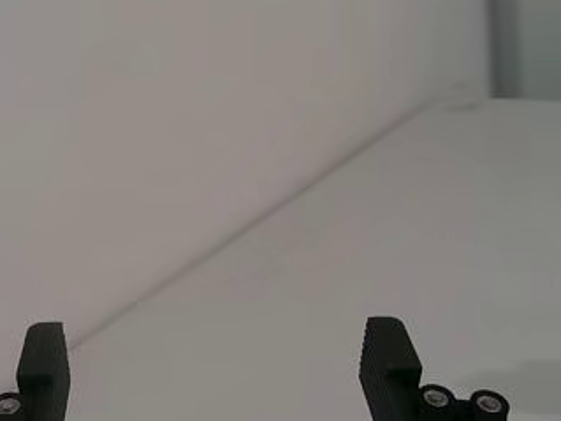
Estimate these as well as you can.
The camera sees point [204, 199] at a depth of 59.6 cm.
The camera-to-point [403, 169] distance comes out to 64.2 cm.
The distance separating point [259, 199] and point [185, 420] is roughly 28.0 cm.
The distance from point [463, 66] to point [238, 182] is 40.4 cm.
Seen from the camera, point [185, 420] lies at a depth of 40.8 cm.
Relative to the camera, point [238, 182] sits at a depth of 62.5 cm.
